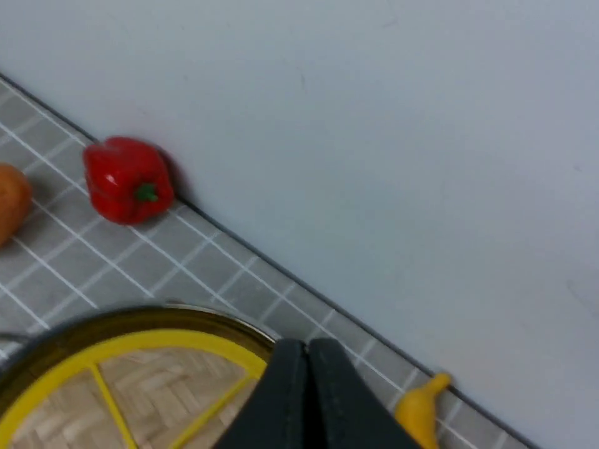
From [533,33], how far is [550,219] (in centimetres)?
11.5

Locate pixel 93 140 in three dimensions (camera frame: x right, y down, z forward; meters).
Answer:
(-0.238, -0.098, 0.653)

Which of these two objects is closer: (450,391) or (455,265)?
(455,265)

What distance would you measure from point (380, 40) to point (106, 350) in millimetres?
288

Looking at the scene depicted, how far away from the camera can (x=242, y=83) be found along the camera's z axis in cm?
42.0

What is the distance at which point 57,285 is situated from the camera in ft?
1.747

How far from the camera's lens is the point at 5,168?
0.534m

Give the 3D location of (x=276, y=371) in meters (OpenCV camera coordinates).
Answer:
(-0.004, 0.026, 0.098)

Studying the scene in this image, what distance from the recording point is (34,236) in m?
0.559

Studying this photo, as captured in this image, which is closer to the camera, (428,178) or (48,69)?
(428,178)

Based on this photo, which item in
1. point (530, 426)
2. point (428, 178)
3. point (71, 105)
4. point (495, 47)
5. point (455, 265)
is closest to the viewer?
point (495, 47)

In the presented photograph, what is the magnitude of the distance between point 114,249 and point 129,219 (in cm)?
4.3

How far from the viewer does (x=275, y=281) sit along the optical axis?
573 millimetres

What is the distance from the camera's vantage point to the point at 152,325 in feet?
1.449

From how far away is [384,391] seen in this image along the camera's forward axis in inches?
20.04

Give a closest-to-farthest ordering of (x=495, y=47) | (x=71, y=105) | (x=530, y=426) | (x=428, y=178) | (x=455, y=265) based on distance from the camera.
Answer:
(x=495, y=47) < (x=428, y=178) < (x=455, y=265) < (x=530, y=426) < (x=71, y=105)

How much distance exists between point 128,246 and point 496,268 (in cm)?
35.8

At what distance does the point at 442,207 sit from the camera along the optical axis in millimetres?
380

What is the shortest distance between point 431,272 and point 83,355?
267 millimetres

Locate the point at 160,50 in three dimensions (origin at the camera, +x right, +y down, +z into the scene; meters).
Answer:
(-0.111, -0.139, 0.455)

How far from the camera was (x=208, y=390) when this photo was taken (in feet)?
1.326

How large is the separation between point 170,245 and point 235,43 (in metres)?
0.252

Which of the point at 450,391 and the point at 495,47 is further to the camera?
the point at 450,391
